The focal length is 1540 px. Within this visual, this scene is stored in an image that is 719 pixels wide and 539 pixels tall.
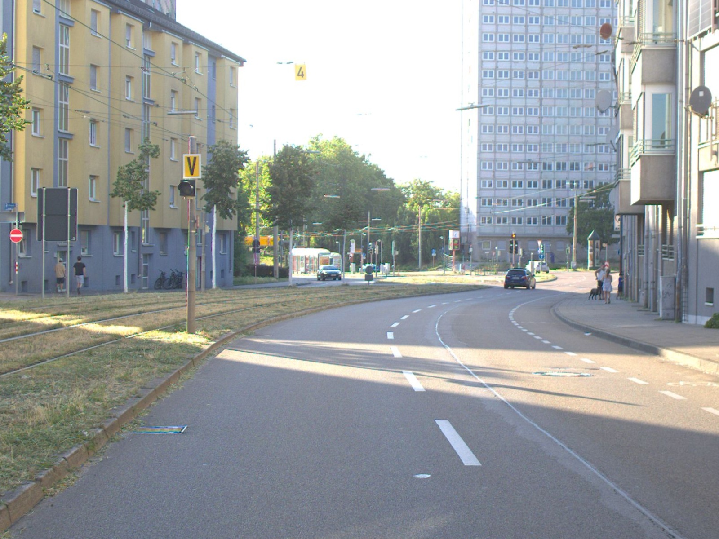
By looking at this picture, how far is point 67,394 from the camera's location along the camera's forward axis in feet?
47.3

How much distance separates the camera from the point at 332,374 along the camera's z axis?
18.8 m

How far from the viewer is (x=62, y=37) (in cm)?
7198

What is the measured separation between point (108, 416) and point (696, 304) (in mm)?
25690

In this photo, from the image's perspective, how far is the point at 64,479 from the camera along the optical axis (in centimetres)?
964

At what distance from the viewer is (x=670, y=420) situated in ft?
46.6

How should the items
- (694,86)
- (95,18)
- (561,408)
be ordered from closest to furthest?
(561,408), (694,86), (95,18)

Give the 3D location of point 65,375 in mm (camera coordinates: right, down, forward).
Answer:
(-3175, 1133, 16597)

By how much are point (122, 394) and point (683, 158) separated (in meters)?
27.3

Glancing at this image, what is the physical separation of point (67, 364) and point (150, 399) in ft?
14.0

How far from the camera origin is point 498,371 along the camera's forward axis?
19670 millimetres

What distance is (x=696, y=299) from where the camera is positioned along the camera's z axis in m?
36.3

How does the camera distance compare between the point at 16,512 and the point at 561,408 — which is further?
the point at 561,408

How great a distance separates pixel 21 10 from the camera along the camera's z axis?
68828 mm

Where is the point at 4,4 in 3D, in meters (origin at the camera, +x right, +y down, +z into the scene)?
(-15.84, -11.75, 68.51)

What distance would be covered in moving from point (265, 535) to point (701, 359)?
15585 mm

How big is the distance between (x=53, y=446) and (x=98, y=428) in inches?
51.1

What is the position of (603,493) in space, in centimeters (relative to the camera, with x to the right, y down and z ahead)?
(154, 141, 976)

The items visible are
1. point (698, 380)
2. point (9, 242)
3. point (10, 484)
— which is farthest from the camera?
point (9, 242)

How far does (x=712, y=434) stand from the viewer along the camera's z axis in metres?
13.0

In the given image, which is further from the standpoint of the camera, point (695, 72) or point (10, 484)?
point (695, 72)

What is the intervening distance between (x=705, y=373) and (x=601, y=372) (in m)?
1.39

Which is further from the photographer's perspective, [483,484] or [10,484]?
[483,484]
